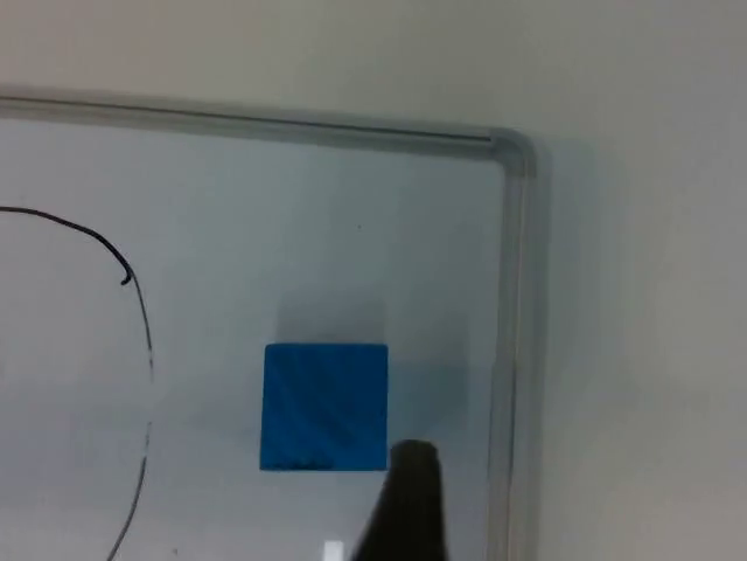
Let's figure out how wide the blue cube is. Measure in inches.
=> 1.9 inches.
